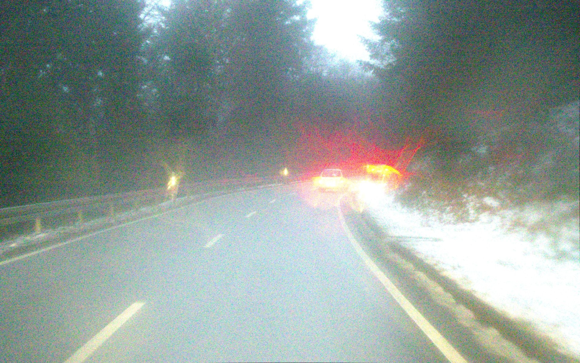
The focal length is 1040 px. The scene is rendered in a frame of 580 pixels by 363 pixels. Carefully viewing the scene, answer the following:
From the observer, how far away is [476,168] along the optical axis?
29.0 metres

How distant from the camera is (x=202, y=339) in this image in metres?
9.33

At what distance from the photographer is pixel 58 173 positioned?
43393 mm

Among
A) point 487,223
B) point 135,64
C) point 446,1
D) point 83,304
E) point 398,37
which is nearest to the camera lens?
point 83,304

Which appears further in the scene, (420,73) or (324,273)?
(420,73)

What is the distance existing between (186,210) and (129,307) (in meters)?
25.8

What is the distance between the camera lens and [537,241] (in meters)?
19.4

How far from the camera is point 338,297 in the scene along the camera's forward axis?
42.0ft

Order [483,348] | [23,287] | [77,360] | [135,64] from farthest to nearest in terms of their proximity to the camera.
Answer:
[135,64], [23,287], [483,348], [77,360]

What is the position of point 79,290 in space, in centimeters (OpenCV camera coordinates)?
(-256, 137, 1266)

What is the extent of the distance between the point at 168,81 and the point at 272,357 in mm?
50711

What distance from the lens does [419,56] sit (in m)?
47.8

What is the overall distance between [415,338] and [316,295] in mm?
3290

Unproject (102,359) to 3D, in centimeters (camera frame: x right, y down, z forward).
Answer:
(-148, 144, 830)

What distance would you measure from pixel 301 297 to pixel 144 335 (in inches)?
136

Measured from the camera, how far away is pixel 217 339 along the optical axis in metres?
9.29

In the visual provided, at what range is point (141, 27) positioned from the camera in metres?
59.1

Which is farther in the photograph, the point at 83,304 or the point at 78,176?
the point at 78,176

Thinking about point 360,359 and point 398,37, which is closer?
point 360,359

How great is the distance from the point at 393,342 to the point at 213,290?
12.9 ft

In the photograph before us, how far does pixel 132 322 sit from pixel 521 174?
53.6ft

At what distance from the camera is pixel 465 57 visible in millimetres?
39522

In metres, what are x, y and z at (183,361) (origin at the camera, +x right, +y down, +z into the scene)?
(-0.84, 1.46, 8.28)
